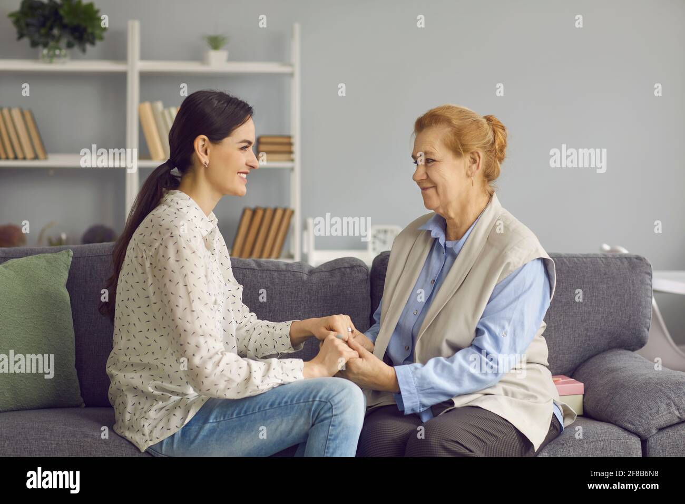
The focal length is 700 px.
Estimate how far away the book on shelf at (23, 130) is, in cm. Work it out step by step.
Edges: (14, 107), (31, 159)
Physical span ≈ 27.9 cm
Span in pixels = √((31 - 14)² + (159 - 107)²) = 55 px
Distance from the camera = focal length × physical span / span in pixels = 700 × 27.9 / 55 = 355.1 cm
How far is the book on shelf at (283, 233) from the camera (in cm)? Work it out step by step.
Edges: (290, 208), (274, 259)
Physical span ≈ 27.5 cm
Span in pixels = √((290 - 274)² + (259 - 208)²) = 53 px
Distance from the camera = focal length × physical span / span in pixels = 700 × 27.5 / 53 = 363.2 cm
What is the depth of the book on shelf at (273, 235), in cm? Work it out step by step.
Edges: (280, 207), (264, 258)
Physical span ≈ 27.9 cm
Span in pixels = √((280 - 264)² + (258 - 207)²) = 53 px
Distance from the camera = focal length × physical span / span in pixels = 700 × 27.9 / 53 = 368.5 cm
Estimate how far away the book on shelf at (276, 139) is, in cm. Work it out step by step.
Edges: (256, 139), (292, 139)
Physical span ≈ 18.5 cm
Span in pixels = 292 - 256 = 36 px
Distance from the camera = focal length × physical span / span in pixels = 700 × 18.5 / 36 = 359.7 cm
